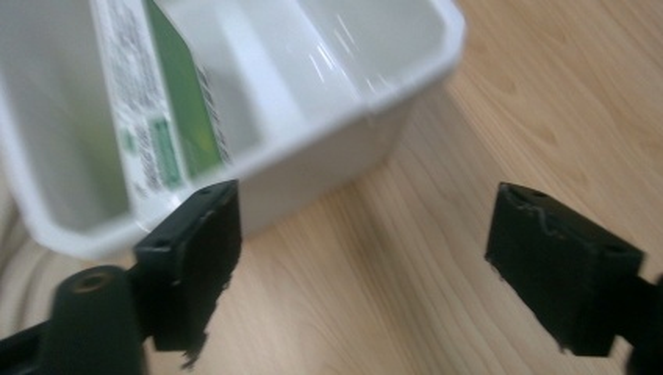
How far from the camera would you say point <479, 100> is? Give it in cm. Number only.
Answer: 26.4
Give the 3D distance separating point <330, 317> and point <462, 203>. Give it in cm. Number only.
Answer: 12.2
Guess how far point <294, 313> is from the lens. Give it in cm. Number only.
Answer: 22.9
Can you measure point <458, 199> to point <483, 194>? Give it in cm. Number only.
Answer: 1.9
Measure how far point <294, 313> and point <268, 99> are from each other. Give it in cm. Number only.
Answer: 16.4
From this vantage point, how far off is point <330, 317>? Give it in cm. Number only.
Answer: 22.7
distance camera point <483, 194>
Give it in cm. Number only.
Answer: 24.5
